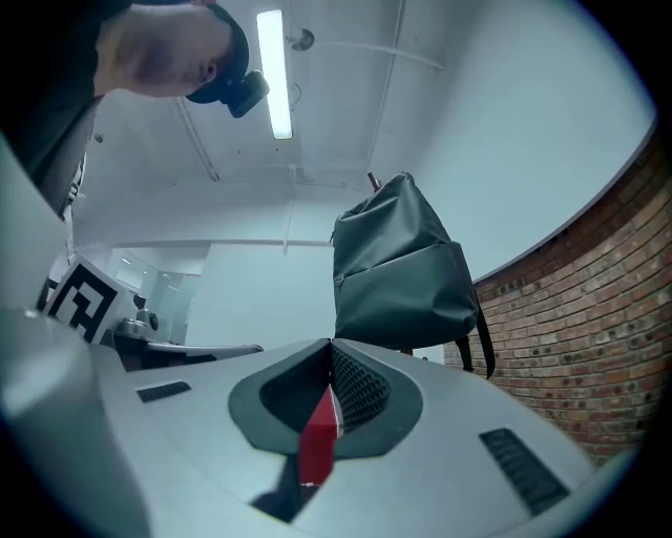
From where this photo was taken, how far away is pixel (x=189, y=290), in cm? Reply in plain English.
176 centimeters from the camera.
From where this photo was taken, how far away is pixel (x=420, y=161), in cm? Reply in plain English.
144 centimeters from the camera.
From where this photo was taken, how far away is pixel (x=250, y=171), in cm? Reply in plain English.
211 centimeters from the camera.
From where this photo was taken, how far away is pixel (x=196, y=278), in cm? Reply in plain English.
179 centimeters from the camera.
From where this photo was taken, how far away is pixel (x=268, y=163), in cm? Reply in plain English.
212 centimeters from the camera.
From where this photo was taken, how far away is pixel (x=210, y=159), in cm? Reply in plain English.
189 centimeters from the camera.
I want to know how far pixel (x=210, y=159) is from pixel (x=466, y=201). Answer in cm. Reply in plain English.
roughly 333 centimeters
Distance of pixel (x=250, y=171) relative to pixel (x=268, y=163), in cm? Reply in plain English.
It's about 31 centimeters.
